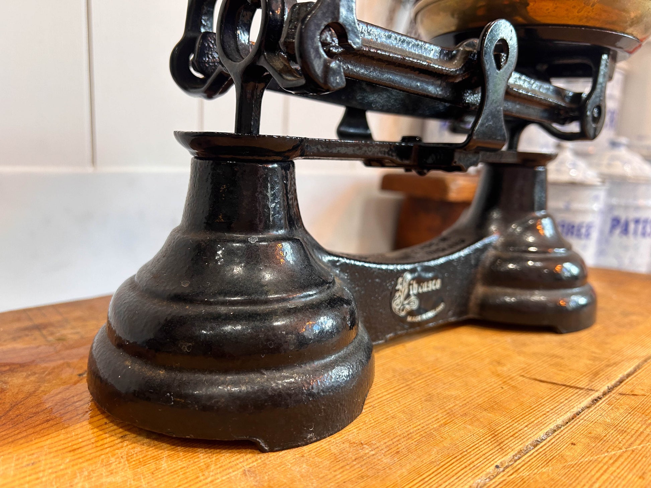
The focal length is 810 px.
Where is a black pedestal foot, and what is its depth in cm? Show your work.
Position in the image: (234, 323)
Opposite edges: (222, 439), (252, 163)
Size in pixels = sqrt((252 - 222)**2 + (439 - 163)**2) = 278 px
True size ~ 11.9 cm
Depth = focal length * true size / size in pixels = 810 * 11.9 / 278 = 34.7 cm
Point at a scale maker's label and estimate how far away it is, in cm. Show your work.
Position in the image: (417, 296)
Opposite edges: (401, 320), (434, 273)
Size in pixels = sqrt((434 - 401)**2 + (320 - 273)**2) = 57 px
True size ~ 3.1 cm
Depth = focal length * true size / size in pixels = 810 * 3.1 / 57 = 44.1 cm
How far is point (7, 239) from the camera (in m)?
0.473
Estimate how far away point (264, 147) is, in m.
0.353
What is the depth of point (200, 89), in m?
0.395
